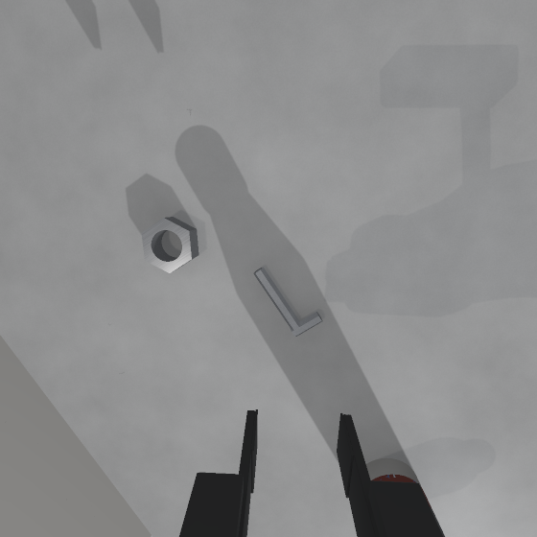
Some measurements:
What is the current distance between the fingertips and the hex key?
The gap between the jaw tips and the hex key is about 0.102 meters.
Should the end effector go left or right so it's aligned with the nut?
The lateral correction needed for the nut is to the left.
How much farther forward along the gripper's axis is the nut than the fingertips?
Projected onto the approach axis, the distance from the fingertips to the nut comes to 0.105 meters.
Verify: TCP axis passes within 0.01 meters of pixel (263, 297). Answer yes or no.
no
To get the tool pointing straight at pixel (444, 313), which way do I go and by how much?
The in-plane displacement between the gripper axis and pixel (444, 313) amounts to 0.109 meters to the right and 0.004 meters up.
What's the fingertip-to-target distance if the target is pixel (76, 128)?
The Euclidean distance from the gripper fingertips to pixel (76, 128) is 0.229 meters.
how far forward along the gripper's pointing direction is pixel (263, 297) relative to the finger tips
Along where the gripper points, the separation between its tips and pixel (263, 297) is 0.109 meters.
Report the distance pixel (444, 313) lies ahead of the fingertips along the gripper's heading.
Depth-wise, along the approach, pixel (444, 313) lies in front of the fingers by 0.105 meters.
